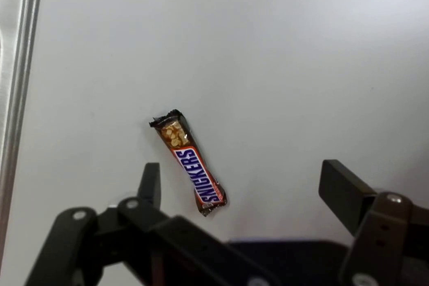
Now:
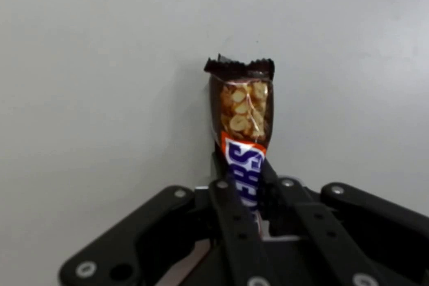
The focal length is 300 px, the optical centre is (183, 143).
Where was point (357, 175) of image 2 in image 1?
[247, 144]
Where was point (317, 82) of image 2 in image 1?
[202, 111]
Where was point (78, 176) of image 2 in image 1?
[111, 192]
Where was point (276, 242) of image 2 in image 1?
on the gripper
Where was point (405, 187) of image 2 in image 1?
[279, 141]
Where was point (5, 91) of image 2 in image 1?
[67, 167]
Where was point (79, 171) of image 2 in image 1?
[111, 189]
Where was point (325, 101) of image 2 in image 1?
[210, 118]
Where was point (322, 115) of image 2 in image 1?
[213, 124]
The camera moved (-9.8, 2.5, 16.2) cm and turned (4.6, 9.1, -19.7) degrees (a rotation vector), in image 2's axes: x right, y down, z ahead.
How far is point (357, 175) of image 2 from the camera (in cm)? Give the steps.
In image 1: (247, 144)
Lens distortion: small
With the camera's turn undone = (247, 144) rotated by (-4.6, -9.1, 19.7) degrees = (191, 181)
Parallax in x = 191 - 357 = -166 px
Pixels from centre = 191 - 183 = 8 px
Depth = (focal length · move right - pixels from centre · move ahead) / parallax = (300 · (-9.8) - 8 · 16.2) / (-166) = (-2940 - 129.6) / (-166) = -3069.6 / (-166) = 18.5 cm
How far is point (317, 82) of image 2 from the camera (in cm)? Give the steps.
In image 1: (202, 111)
Lens distortion: small
With the camera's turn undone = (202, 111) rotated by (-4.6, -9.1, 19.7) degrees = (161, 135)
Parallax in x = 161 - 317 = -156 px
Pixels from centre = 161 - 183 = -22 px
Depth = (focal length · move right - pixels from centre · move ahead) / parallax = (300 · (-9.8) - (-22) · 16.2) / (-156) = (-2940 - (-356.4)) / (-156) = -2583.6 / (-156) = 16.6 cm
